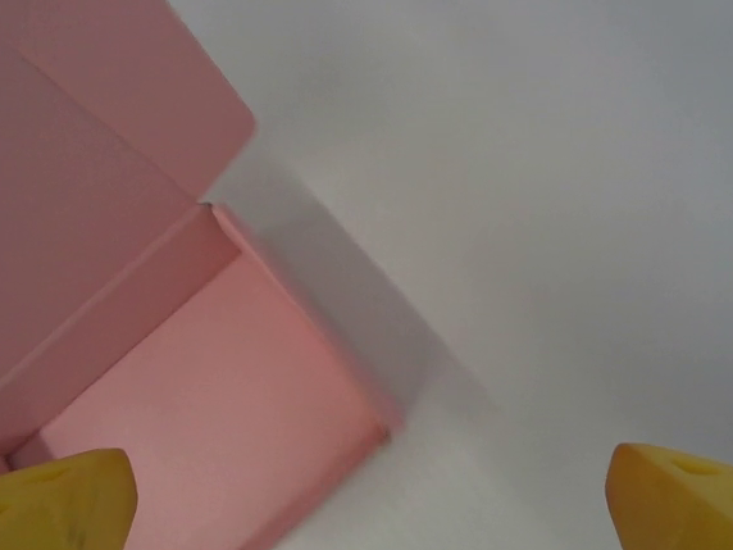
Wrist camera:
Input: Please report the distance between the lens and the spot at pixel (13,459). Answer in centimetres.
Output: 21.2 cm
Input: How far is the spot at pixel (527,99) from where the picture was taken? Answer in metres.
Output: 0.215 m
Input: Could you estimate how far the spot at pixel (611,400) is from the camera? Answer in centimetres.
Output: 18.6 cm
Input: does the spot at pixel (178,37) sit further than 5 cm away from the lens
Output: yes
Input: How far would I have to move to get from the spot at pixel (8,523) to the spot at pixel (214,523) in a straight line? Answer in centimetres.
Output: 14.8 cm
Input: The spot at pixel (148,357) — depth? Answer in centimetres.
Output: 21.4 cm
